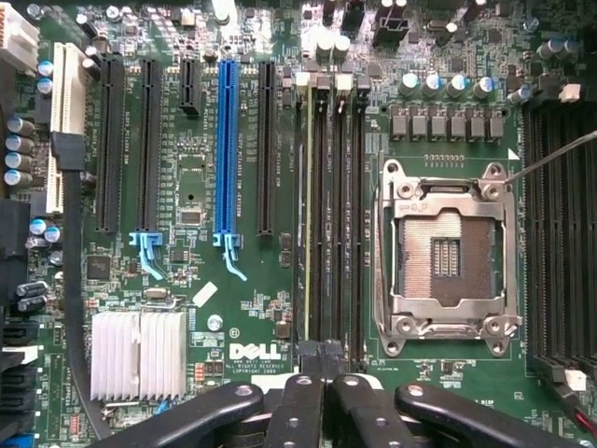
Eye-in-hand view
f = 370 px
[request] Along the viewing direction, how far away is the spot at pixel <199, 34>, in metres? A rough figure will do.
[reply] 0.20 m
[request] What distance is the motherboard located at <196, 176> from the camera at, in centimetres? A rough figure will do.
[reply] 20 cm
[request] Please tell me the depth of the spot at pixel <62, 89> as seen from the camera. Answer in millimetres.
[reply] 183 mm
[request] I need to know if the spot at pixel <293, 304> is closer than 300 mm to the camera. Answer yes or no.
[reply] Yes
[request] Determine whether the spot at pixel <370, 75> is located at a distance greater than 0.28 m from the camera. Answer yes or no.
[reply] No
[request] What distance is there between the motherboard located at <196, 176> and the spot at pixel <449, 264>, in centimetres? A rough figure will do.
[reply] 14 cm
